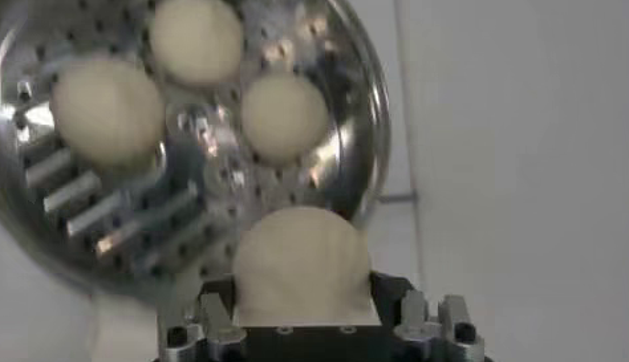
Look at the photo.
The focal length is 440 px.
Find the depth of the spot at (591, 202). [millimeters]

408 mm

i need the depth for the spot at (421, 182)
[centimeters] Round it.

61 cm

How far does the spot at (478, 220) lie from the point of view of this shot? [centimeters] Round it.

51 cm

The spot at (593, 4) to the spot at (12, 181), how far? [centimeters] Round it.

52 cm

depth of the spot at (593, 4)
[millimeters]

434 mm

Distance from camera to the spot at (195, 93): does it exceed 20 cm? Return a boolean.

True

